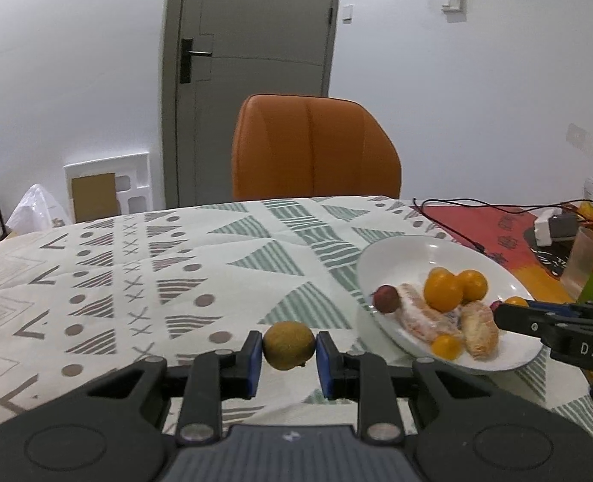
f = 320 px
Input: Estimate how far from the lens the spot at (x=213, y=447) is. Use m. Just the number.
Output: 0.051
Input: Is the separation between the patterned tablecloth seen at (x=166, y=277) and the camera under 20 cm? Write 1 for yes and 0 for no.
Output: 0
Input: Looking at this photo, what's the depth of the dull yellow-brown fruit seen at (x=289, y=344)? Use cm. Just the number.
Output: 14.0
